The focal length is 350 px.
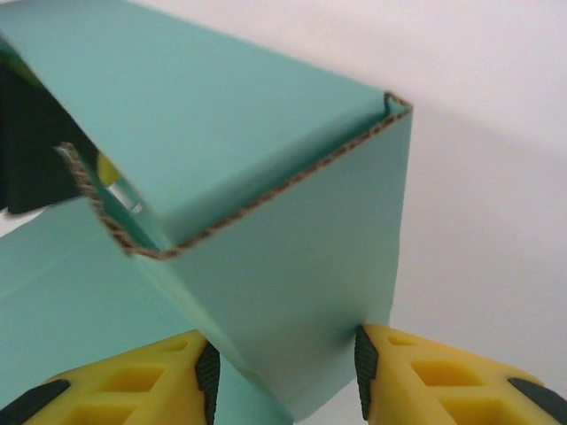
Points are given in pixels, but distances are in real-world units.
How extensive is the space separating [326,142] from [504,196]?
19.8cm

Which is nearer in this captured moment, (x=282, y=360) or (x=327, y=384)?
(x=282, y=360)

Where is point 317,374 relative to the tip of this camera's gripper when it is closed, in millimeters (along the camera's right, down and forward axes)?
(9, 12, 8)

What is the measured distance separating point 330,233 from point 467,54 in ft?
0.84

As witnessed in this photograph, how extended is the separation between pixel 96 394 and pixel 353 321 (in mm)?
62

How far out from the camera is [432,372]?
0.237ft

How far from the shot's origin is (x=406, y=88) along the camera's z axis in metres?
0.26

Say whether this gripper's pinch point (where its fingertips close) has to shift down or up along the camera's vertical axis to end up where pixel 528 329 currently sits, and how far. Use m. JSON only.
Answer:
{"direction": "down", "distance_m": 0.029}

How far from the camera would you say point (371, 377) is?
79 mm

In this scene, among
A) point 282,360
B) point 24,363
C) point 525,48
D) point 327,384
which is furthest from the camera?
point 525,48

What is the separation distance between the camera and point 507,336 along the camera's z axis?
0.19 metres

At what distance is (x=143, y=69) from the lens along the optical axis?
0.288 ft

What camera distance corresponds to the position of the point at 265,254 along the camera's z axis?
0.202 feet

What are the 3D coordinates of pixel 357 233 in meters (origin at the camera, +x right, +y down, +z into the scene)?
(0.015, 0.005, 0.074)

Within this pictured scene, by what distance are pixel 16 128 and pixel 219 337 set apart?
0.359ft

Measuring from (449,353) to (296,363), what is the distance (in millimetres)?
37

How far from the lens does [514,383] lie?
6.2 centimetres

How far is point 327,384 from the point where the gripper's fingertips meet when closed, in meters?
0.03

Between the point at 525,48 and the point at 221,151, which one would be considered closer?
the point at 221,151

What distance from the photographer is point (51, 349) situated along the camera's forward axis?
16.8cm

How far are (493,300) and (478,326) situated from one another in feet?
0.06

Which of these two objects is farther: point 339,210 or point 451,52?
point 451,52

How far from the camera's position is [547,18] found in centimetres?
25.1

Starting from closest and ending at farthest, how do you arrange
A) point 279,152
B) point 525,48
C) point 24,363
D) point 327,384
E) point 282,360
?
point 279,152 → point 282,360 → point 327,384 → point 24,363 → point 525,48

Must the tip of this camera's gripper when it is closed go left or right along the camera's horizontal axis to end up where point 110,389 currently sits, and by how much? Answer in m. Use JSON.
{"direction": "left", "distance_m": 0.035}

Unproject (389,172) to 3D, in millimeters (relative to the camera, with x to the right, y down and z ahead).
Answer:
(21, -8, 71)

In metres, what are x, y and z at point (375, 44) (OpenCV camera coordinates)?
(0.073, -0.136, 0.278)
